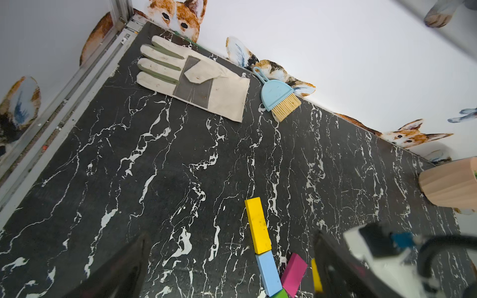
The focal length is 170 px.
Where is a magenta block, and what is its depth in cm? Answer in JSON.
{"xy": [295, 269], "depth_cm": 31.1}
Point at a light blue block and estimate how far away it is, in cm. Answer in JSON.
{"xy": [267, 267], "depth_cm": 29.6}
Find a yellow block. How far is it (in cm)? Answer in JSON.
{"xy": [262, 243], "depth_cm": 30.7}
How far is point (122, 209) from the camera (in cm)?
26.8
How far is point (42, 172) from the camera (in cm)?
25.1
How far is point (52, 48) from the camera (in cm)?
29.2
